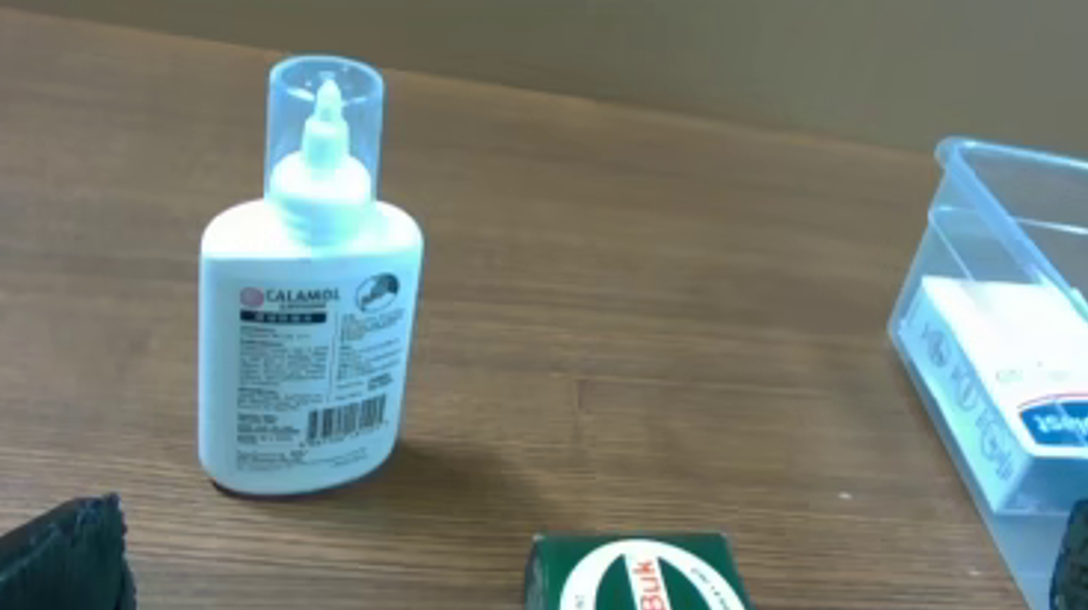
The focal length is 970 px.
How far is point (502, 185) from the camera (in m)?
0.516
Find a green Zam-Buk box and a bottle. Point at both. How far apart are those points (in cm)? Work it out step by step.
Green Zam-Buk box: pixel (638, 608), depth ≈ 26.9 cm
Bottle: pixel (309, 250), depth ≈ 26.2 cm
Offset across the image ≈ 13.5 cm
Depth offset = 26.9 − 26.2 = 0.7 cm
Straight-line distance = √(offset across the image² + depth offset²) = √(13.5² + 0.7²) = 13.5 cm
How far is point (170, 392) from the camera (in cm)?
33.8
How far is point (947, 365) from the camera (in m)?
0.412
